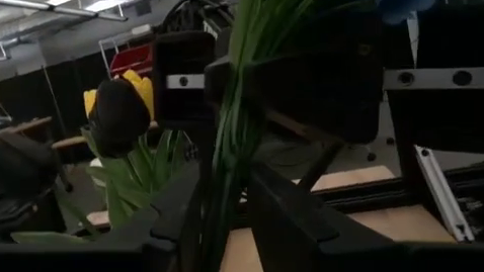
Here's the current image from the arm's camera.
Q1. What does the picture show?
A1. A dim indoor workspace seen from a gripper, with green flower stems between its dark fingers and a black-and-yellow flower to the left.

Q2. What's the sideways correction so the jaws line up with the blossoms at (241, 50) (centimeters)? Leave out the unit. Count left as positive.
A2. -0.5

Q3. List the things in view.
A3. Dark gripper fingers, green stems, a black-and-yellow flower, green leaves, metal bars, a red object and wooden surfaces.

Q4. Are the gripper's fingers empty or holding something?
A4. Holding green stems

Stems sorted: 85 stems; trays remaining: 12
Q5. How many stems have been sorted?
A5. 85 stems have been sorted.

Q6. Tell me the up/down offset of the blossoms at (241, 50) relative to the end effector's line of sight in the wrist image. Answer in centimeters. Leave out the unit. Count up as positive.
A6. 3.9

Q7. Ignoring left-right and up-down, how far ahead of the fingers along the gripper's pointing direction is the blossoms at (241, 50) (centimeters)? Leave out the unit.
A7. 2.5

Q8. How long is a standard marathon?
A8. About 42.2 kilometres

